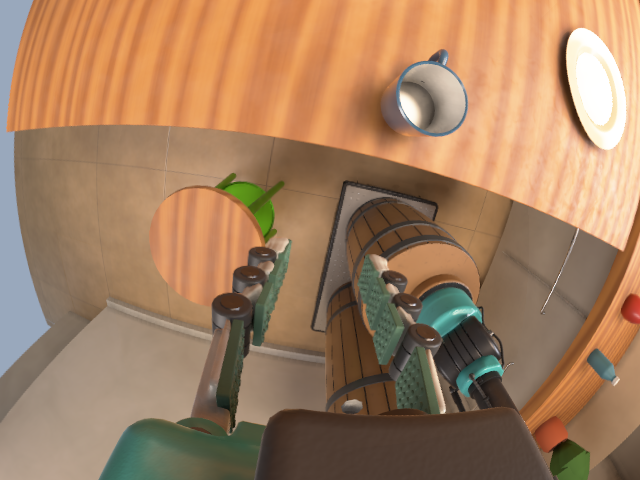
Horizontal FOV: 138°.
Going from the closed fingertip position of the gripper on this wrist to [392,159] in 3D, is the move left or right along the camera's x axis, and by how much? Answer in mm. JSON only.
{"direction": "right", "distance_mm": 102}

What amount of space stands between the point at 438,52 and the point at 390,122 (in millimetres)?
118

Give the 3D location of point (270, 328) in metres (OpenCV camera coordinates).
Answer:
(-0.318, 0.568, 1.625)

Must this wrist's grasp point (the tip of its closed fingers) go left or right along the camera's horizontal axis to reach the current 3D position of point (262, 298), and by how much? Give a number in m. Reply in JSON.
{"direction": "left", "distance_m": 0.025}

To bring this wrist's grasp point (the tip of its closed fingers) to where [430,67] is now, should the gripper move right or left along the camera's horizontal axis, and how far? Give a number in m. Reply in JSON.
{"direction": "right", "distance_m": 0.125}

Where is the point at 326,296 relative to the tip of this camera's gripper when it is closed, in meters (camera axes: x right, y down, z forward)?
(0.030, 0.270, 1.199)

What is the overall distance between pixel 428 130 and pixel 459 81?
0.301 ft

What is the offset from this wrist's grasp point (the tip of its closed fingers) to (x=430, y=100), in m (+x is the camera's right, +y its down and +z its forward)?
(0.156, -0.223, 0.178)

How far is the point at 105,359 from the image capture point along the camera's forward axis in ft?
3.77

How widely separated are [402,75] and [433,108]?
4.66 inches

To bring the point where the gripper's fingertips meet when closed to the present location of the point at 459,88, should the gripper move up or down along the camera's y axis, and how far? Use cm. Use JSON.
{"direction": "up", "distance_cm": 19.8}

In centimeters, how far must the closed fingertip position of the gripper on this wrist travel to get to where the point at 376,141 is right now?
27.4

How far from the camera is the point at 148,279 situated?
1.52m

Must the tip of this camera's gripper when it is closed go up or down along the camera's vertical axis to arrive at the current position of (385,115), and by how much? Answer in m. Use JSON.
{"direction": "up", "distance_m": 0.188}

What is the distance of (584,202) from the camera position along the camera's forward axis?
37.1 cm

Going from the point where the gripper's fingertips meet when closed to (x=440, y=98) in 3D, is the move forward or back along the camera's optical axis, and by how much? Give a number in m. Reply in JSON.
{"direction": "forward", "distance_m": 0.154}

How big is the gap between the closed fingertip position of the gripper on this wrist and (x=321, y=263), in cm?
131.5

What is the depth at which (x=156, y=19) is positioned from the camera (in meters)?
0.28

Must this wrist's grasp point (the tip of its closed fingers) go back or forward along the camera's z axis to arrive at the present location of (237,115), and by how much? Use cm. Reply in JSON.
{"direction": "forward", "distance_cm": 19.6}

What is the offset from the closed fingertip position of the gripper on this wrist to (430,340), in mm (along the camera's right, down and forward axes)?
(38, 17, -59)
